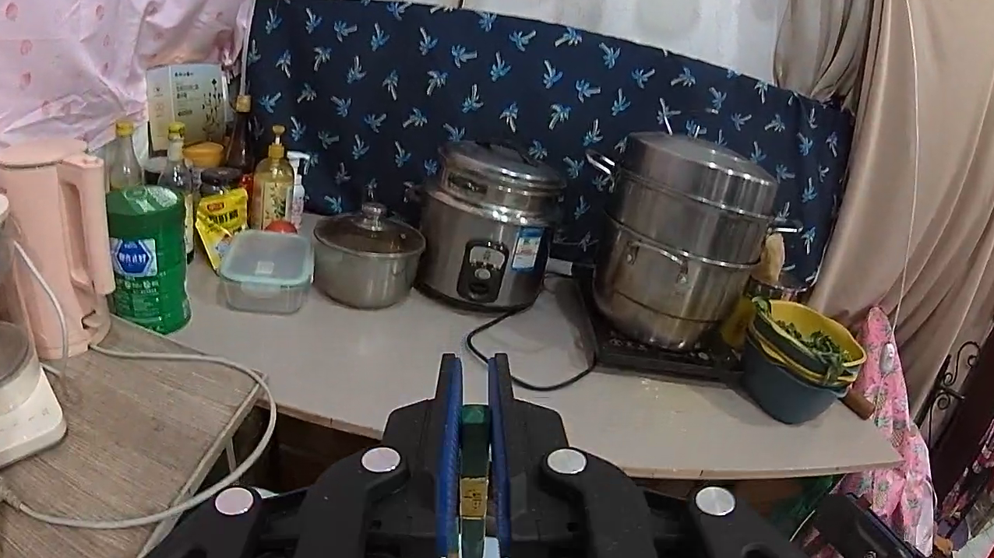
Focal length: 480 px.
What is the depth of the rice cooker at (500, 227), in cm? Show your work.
Actual size: about 22.7 cm
Opposite edges: (420, 220), (553, 232)
Apparent size = sqrt((553 - 420)^2 + (232 - 220)^2) = 134 px
Distance from the camera = focal length * actual size / apparent size = 480 * 22.7 / 134 = 81.3 cm
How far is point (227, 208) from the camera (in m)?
0.78
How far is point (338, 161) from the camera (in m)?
1.08
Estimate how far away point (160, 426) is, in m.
0.39
